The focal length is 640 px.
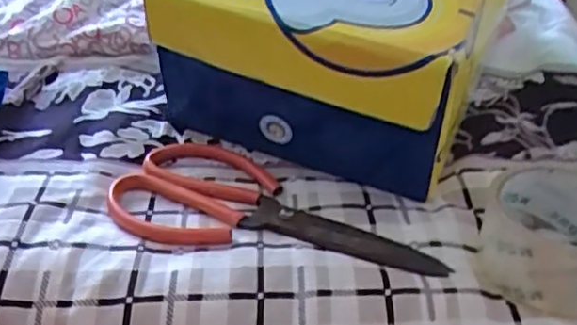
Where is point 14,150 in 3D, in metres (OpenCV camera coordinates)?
(-0.202, -0.009, 0.476)

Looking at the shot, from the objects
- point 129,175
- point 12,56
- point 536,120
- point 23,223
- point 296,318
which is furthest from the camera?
point 12,56

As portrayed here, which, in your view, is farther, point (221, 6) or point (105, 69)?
point (105, 69)

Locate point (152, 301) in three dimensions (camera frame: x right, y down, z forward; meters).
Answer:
(-0.077, 0.079, 0.366)

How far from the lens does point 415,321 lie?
0.366 meters

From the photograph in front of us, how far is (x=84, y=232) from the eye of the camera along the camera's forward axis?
1.322ft

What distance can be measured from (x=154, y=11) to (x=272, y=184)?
15.3 centimetres

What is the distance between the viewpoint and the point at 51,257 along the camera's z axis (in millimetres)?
385

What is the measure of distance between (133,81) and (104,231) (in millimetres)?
201

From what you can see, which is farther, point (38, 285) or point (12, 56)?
point (12, 56)

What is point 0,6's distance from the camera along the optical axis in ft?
2.147

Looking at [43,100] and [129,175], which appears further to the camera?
[43,100]

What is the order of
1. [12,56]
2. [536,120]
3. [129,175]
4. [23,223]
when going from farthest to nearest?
[12,56] → [536,120] → [129,175] → [23,223]

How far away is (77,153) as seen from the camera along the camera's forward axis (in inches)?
18.82

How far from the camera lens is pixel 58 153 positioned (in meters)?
0.476

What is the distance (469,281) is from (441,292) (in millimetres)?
21

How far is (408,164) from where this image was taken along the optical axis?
43.5cm

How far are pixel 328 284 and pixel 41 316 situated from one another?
0.531 ft

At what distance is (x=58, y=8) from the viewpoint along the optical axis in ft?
2.045

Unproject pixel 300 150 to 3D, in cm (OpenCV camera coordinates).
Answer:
(0.9, -0.9, 48.2)

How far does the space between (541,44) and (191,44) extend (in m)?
0.376

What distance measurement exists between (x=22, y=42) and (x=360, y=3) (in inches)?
13.18

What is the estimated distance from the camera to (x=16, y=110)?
517 mm
